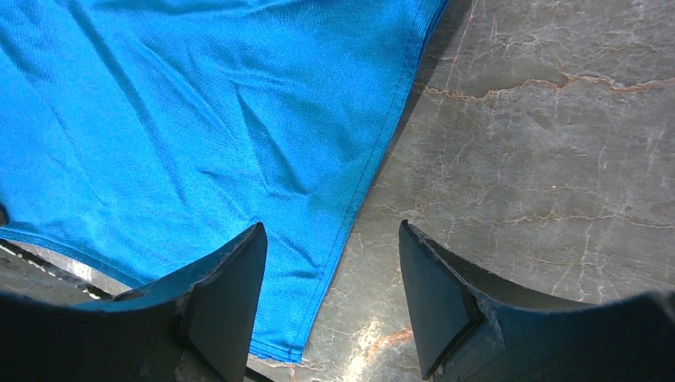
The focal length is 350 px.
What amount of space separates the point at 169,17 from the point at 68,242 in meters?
0.18

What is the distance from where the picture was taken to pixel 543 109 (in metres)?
0.14

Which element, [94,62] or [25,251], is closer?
[94,62]

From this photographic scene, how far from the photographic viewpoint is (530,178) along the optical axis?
0.15m

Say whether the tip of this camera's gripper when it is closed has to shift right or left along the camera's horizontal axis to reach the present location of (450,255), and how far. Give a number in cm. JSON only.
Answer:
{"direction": "right", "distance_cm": 3.6}

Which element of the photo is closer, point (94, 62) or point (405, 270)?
point (405, 270)

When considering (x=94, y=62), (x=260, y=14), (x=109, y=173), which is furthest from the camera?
(x=109, y=173)

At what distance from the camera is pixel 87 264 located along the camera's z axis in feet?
0.80

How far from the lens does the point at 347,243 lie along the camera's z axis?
187 millimetres

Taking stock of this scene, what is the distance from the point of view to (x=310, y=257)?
7.64 inches

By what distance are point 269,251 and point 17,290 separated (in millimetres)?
251

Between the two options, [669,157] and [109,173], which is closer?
[669,157]

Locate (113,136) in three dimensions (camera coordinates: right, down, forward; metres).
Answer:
(-0.134, -0.034, 0.206)

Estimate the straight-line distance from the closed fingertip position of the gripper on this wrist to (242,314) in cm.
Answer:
5.3

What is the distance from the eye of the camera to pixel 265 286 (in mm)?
207

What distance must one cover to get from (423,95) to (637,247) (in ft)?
0.37

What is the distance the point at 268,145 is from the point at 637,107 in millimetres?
160

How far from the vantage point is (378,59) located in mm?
153

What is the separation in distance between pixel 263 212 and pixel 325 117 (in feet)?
0.21

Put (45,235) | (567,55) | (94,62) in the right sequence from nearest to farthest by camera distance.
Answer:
(567,55)
(94,62)
(45,235)

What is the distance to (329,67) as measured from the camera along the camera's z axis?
0.16 m

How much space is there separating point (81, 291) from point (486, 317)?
307mm

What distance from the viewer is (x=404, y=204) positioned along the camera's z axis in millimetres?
171

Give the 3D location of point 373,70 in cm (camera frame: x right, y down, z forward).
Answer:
(1.7, -5.5, 15.5)

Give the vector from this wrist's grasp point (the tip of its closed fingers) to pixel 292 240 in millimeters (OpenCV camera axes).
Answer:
(-23, 10, 44)

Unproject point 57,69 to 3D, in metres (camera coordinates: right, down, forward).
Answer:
(-0.166, -0.073, 0.203)

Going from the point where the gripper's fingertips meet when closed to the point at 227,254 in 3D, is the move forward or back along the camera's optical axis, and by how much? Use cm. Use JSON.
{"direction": "back", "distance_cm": 4.3}
